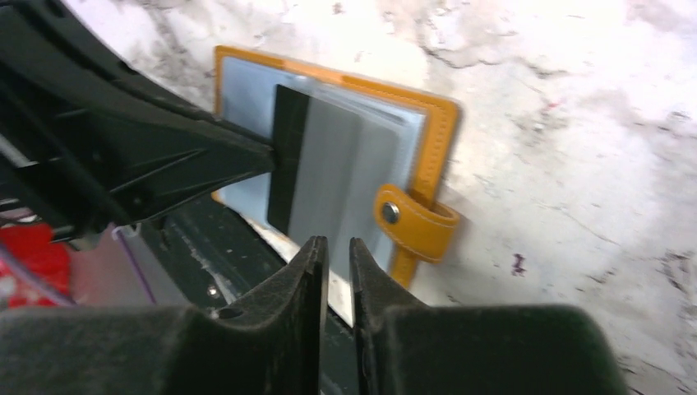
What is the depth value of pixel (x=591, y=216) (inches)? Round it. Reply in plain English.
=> That's 5 in.
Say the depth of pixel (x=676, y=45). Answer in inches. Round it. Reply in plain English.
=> 4 in from the camera.
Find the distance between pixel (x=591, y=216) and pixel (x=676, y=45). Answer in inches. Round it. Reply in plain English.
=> I get 2 in.
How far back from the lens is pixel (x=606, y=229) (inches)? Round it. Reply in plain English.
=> The depth is 5 in.
